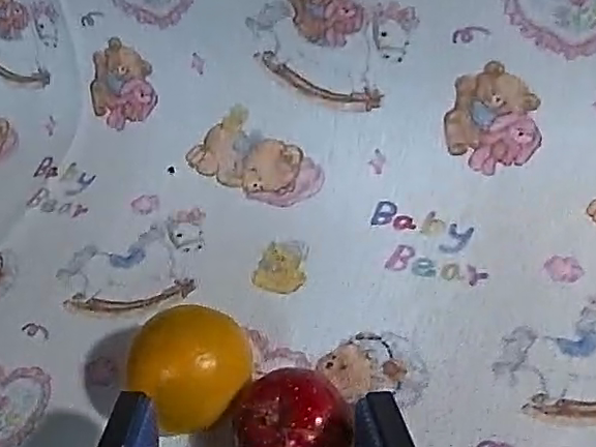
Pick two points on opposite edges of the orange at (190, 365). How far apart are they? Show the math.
Actual size ≈ 2.7 cm
Edge pixels: (153, 315), (224, 411)
Size in pixels = √((224 - 153)² + (411 - 315)²) = 119 px
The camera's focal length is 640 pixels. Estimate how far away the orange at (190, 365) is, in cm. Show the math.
Depth = focal length · actual size / size in pixels = 640 · 2.7 / 119 = 14.5 cm
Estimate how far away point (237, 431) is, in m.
0.131
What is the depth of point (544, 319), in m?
0.147
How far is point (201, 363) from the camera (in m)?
0.135
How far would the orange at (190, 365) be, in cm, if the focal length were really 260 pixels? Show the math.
Depth = focal length · actual size / size in pixels = 260 · 2.7 / 119 = 5.9 cm
